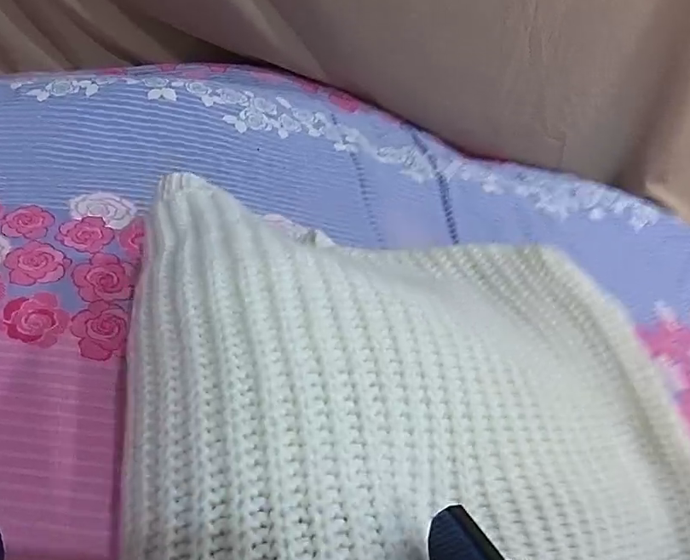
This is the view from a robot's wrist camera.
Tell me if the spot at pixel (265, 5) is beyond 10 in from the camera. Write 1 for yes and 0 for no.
1

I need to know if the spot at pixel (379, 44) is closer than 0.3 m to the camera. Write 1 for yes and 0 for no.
0

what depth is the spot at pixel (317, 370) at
That's 147 mm.

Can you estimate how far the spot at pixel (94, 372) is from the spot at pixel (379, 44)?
They're about 438 mm apart.

